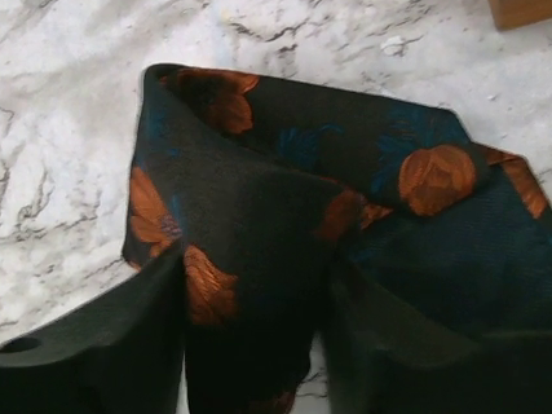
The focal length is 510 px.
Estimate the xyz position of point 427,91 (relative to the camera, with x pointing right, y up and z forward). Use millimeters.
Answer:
(50, 38, 165)

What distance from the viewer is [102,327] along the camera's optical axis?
83 millimetres

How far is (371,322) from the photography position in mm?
86

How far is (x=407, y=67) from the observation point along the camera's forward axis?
16.7 centimetres

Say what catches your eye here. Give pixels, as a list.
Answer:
- flowered tie (379,193)

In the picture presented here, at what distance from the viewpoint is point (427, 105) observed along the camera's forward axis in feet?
0.540

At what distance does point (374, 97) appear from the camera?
0.158m

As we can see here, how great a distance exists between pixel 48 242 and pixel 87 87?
0.070 m

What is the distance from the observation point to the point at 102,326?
8.4cm

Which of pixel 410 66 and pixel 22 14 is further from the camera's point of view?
pixel 22 14

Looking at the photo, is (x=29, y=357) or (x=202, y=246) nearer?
(x=29, y=357)

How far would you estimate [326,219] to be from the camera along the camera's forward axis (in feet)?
0.389

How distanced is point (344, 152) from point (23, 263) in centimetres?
15.9

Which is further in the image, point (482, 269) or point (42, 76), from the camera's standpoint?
point (42, 76)

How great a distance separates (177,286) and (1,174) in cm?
16.5

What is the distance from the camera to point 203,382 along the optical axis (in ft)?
0.398

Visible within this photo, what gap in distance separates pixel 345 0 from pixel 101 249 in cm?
13.8

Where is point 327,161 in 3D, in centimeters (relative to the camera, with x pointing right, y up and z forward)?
(1.6, 1.5, 16.1)
